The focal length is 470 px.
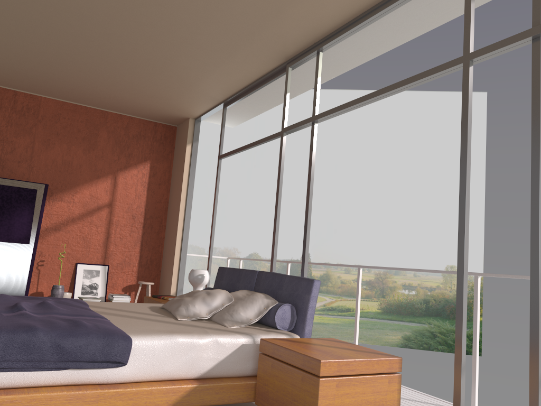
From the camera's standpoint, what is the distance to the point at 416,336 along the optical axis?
72.5 ft

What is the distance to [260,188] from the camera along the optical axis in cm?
2436

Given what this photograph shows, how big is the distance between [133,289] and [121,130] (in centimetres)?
246

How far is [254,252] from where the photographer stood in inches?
942

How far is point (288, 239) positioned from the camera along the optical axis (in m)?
23.7

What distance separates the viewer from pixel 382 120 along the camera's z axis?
2384 cm

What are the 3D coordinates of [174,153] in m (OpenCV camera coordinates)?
(-1.58, -0.82, 7.66)

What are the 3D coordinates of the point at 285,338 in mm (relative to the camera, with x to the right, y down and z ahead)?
(95, 885, 3071)

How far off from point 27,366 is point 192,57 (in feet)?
12.0

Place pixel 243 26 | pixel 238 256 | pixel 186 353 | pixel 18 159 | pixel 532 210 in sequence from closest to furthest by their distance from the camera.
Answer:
pixel 532 210
pixel 186 353
pixel 243 26
pixel 18 159
pixel 238 256

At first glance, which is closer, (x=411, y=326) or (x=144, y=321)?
(x=144, y=321)

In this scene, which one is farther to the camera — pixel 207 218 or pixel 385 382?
pixel 207 218

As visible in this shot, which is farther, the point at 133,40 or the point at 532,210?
the point at 133,40

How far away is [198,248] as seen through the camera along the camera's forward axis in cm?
2444

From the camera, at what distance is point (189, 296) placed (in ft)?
12.3

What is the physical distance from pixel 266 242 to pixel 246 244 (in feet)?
3.36

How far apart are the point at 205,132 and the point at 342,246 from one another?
9490 mm

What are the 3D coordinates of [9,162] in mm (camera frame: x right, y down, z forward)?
(-3595, -557, 6460)

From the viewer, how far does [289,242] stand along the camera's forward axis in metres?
23.7

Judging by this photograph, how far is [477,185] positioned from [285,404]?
22.5 meters

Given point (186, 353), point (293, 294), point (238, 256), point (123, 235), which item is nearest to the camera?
point (186, 353)

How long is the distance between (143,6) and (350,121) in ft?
68.3

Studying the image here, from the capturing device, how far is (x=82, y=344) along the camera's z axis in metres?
2.42
